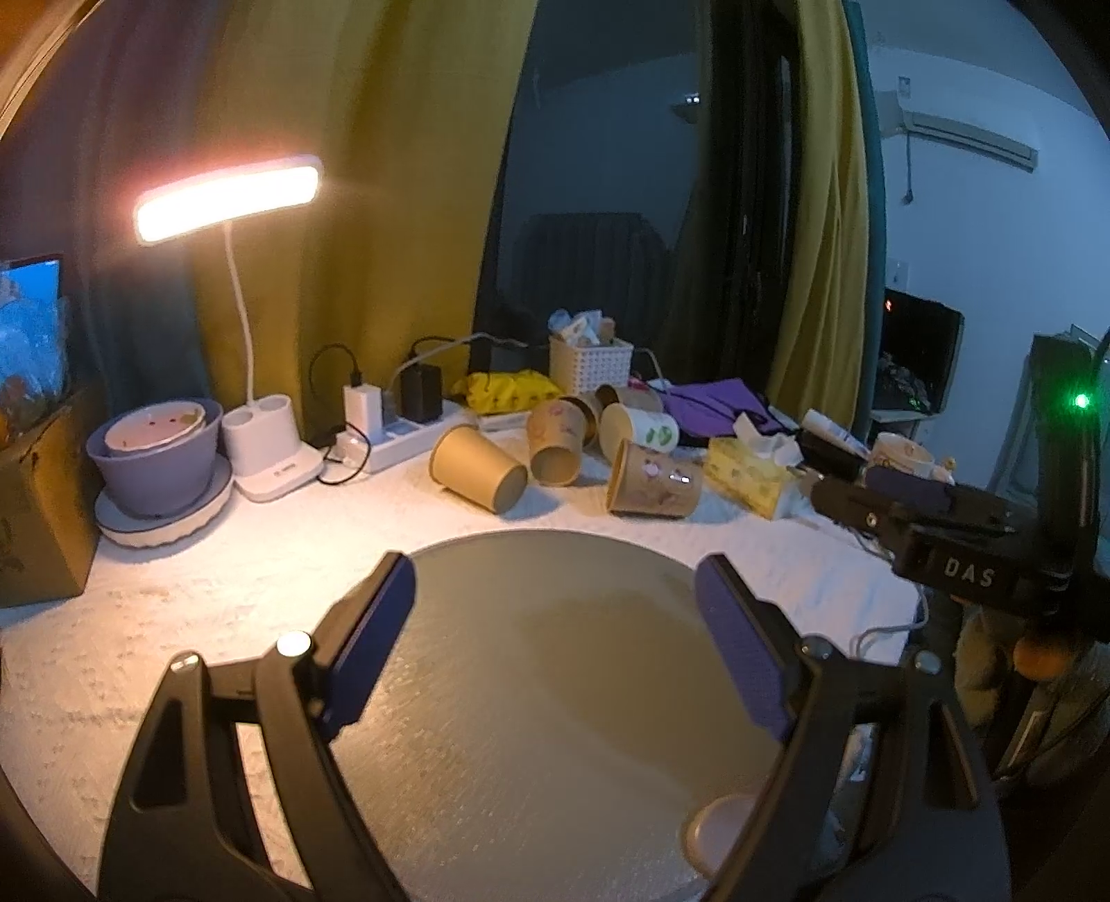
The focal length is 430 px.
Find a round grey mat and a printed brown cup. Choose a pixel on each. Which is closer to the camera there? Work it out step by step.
Round grey mat: pixel (542, 694), depth ≈ 22.0 cm
Printed brown cup: pixel (654, 479), depth ≈ 38.3 cm
Depths: 22.0 < 38.3
Answer: round grey mat
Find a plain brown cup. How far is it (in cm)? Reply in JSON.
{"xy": [479, 467], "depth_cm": 38.4}
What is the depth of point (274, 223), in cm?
31.3
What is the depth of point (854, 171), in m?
0.793
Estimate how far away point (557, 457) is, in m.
0.438
